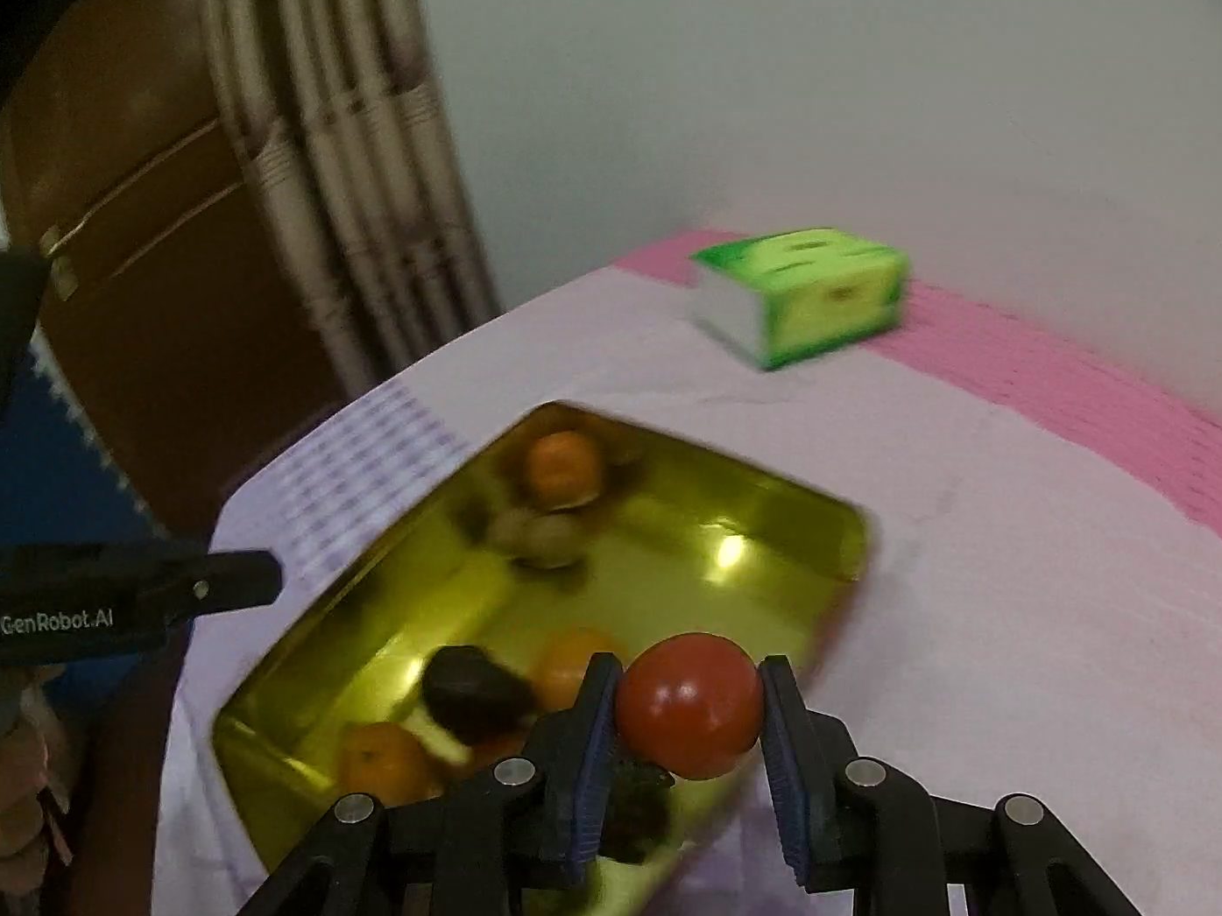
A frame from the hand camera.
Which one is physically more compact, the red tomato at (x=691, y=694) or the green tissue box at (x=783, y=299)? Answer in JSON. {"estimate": "red tomato"}
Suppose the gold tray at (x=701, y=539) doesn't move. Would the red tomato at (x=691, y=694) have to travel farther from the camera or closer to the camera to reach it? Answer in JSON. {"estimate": "farther"}
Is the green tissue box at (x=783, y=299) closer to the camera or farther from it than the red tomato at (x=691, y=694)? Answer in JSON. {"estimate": "farther"}
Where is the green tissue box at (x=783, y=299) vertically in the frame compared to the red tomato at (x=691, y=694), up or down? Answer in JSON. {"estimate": "up"}
